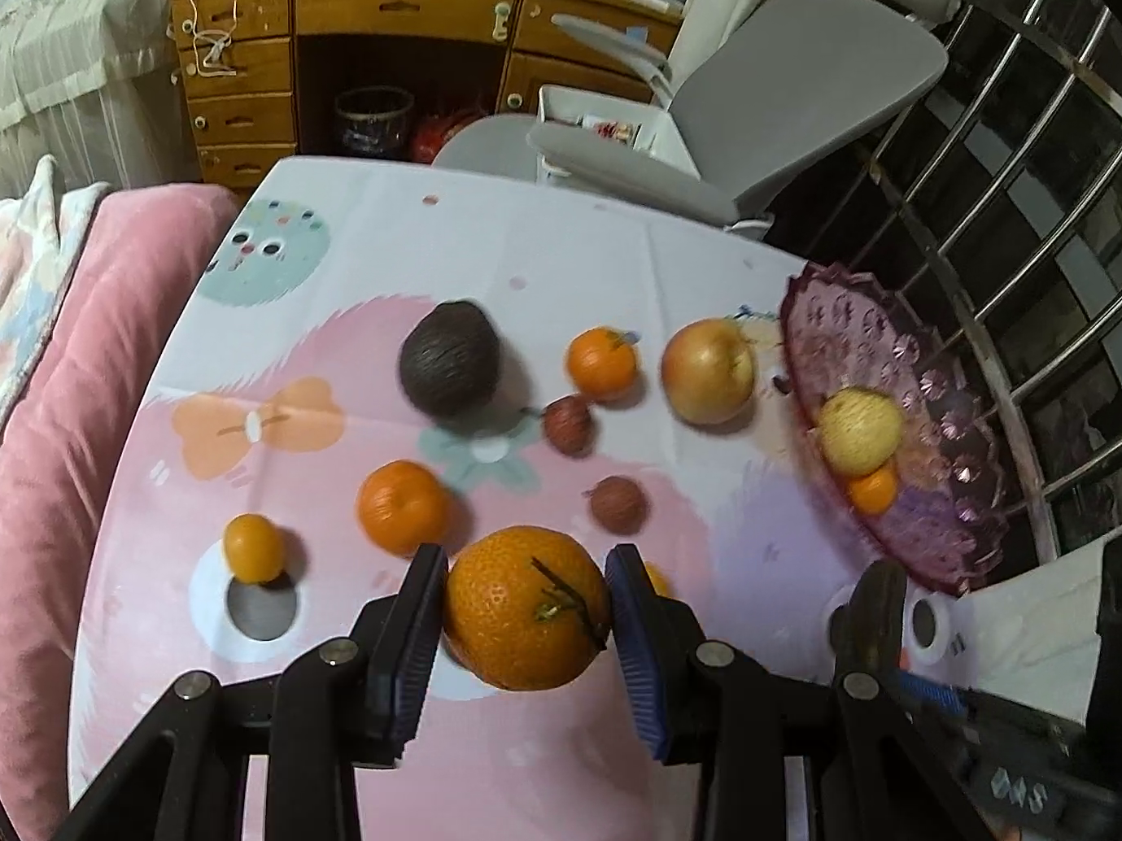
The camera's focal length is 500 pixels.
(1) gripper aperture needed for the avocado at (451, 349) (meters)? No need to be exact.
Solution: 0.05
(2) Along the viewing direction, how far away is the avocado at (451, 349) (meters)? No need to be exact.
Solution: 0.25
